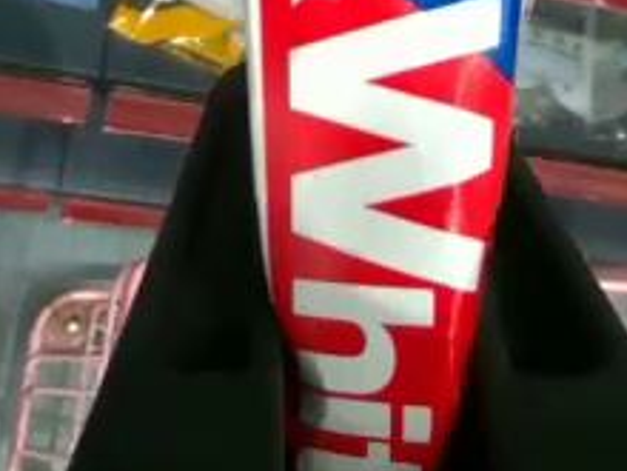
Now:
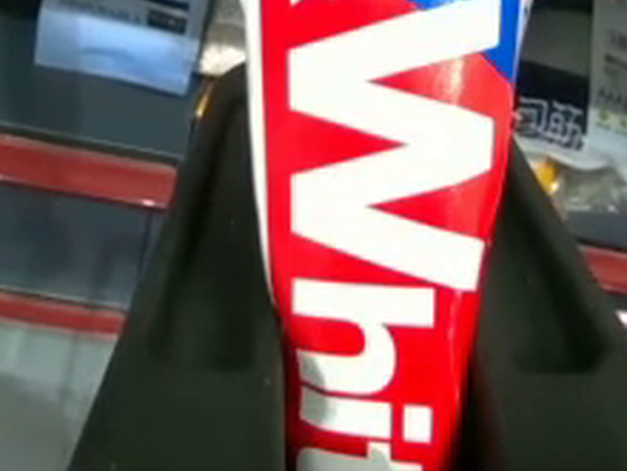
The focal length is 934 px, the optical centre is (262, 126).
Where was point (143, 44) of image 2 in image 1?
out of view
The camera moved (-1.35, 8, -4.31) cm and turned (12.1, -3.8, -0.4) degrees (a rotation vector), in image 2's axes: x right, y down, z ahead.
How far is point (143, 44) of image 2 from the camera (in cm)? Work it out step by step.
Match in image 1: out of view, so can't triangulate
Estimated depth ≈ 68.6 cm
